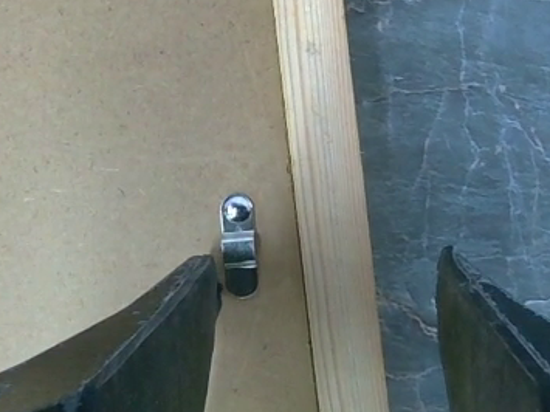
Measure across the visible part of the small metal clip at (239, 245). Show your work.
True size ≈ 2.4 cm
Endpoints: (236, 194), (242, 296)
Apparent size = √((242 - 236)² + (296 - 194)²) = 102 px
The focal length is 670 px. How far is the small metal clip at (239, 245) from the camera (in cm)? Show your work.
Depth = focal length × true size / apparent size = 670 × 2.4 / 102 = 15.8 cm
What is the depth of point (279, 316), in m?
0.16
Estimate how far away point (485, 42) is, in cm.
16.3
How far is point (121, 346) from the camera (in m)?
0.09
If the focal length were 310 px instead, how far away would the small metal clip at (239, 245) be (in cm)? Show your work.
Depth = focal length × true size / apparent size = 310 × 2.4 / 102 = 7.3 cm
